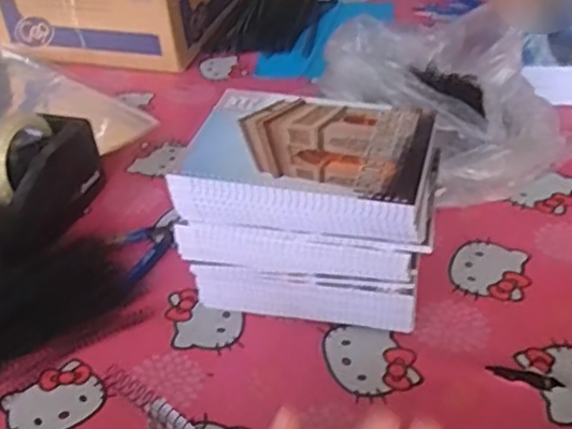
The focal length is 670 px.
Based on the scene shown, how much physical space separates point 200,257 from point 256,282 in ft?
0.188

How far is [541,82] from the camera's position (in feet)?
2.936

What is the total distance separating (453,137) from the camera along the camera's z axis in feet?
2.288

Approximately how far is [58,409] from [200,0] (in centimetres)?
76.5

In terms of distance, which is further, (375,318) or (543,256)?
(543,256)

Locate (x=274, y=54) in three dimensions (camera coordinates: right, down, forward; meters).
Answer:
(-0.019, -0.259, 1.093)

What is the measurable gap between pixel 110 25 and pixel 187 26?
12.2cm

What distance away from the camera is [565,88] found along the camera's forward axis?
35.13 inches

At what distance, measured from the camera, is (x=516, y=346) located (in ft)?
1.935

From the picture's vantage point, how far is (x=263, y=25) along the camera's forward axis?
44.74 inches

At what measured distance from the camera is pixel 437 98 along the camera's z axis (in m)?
0.713

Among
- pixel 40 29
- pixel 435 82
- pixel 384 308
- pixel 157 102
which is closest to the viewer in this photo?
pixel 384 308

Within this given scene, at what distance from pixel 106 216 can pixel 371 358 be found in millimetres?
369

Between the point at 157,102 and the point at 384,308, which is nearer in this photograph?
the point at 384,308

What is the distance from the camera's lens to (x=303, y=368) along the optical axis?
578mm

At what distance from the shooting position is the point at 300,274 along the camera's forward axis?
0.588m

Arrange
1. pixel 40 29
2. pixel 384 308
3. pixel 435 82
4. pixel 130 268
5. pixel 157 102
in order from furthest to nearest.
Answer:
pixel 40 29
pixel 157 102
pixel 435 82
pixel 130 268
pixel 384 308

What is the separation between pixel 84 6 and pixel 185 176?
24.64 inches

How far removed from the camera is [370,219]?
514mm

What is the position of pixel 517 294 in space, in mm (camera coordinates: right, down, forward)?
(218, 75, 642)

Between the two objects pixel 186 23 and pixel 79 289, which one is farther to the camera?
pixel 186 23

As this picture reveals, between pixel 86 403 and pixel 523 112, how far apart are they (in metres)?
0.545

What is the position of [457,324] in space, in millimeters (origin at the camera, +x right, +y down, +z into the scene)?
(155, 99, 612)
